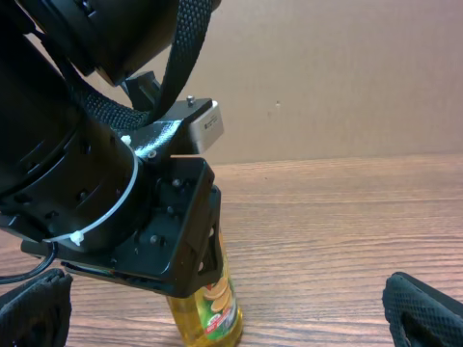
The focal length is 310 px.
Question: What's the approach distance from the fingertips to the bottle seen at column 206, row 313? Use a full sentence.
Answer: The along-axis distance from the fingertips to the bottle seen at column 206, row 313 works out to 10.2 centimetres.

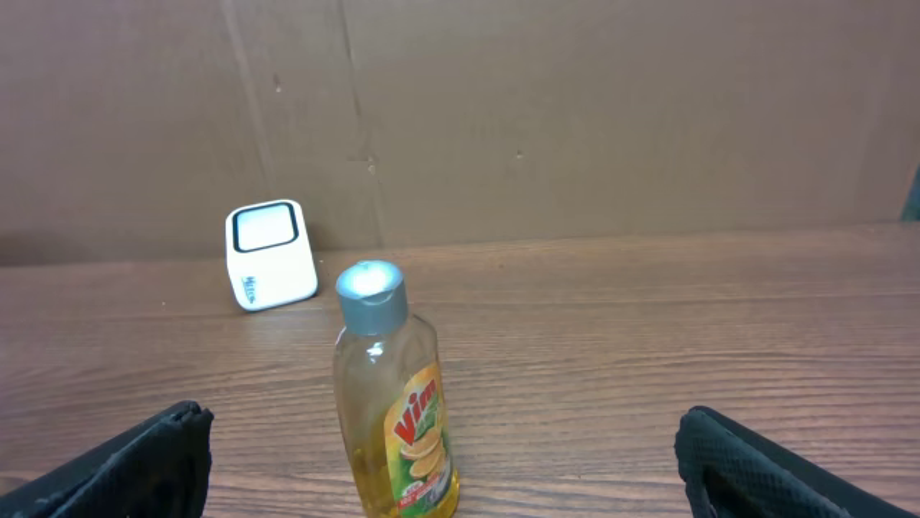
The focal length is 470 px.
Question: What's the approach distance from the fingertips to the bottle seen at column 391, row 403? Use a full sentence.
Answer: The along-axis distance from the fingertips to the bottle seen at column 391, row 403 works out to 9.9 centimetres.

